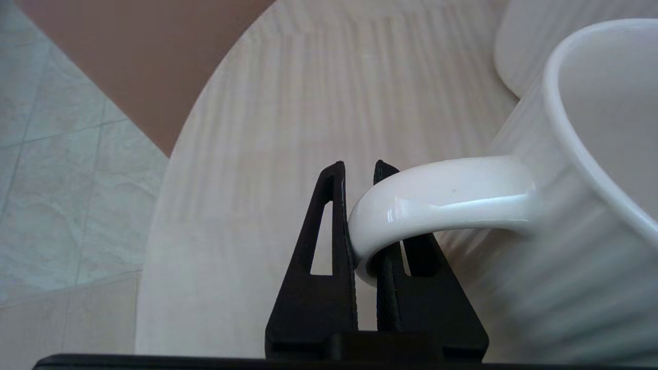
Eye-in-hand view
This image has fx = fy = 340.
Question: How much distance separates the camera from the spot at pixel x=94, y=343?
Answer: The camera is 91.0 cm from the spot at pixel x=94, y=343.

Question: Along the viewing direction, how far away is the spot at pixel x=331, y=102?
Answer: Its depth is about 20.9 cm.

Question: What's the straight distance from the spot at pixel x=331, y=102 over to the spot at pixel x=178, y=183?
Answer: Estimated: 10.3 cm.

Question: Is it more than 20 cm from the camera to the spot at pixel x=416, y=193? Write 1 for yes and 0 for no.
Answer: 0

